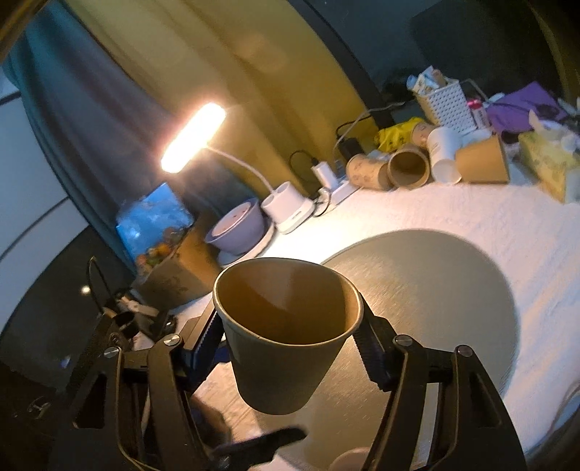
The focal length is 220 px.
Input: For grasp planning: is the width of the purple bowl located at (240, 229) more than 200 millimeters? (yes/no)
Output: no
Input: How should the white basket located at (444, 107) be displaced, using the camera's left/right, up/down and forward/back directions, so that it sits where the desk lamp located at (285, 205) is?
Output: left: 323 millimeters, then down: 188 millimeters, then forward: 215 millimeters
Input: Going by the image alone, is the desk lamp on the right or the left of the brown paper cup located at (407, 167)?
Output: left
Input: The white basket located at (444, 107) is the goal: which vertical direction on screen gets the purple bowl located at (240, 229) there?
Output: up
